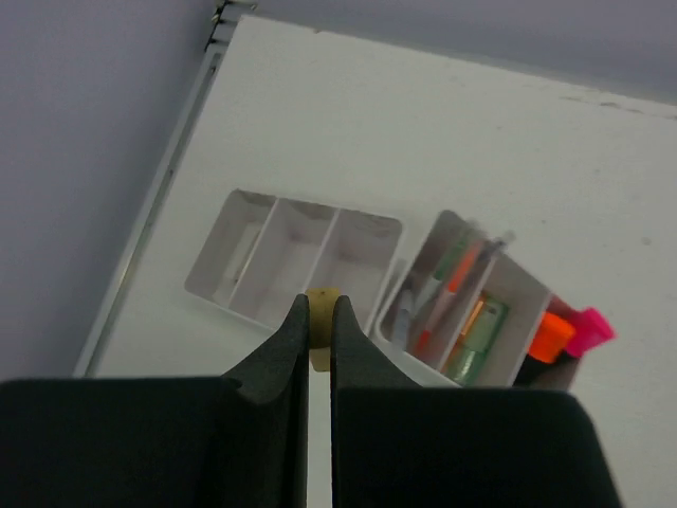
- How far is the surface at [423, 55] from where the picture was taken, in inches?
- That's 17.9 inches.
- Tell me the distance from the viewpoint to the low three-compartment tray at pixel [277, 227]. (Unit: inches)
- Looks like 13.1 inches.
- At what distance from the camera does the surface at [279, 209] appear, in inches?
- It's about 12.7 inches away.
- Is it the taller organiser at pixel [508, 277] or the tan eraser at pixel [322, 300] that's farther from the camera?
- The farther one is the taller organiser.
- I need to know which is nearer the camera, the surface at [329, 250] or the surface at [470, 113].
- The surface at [329, 250] is the nearer one.
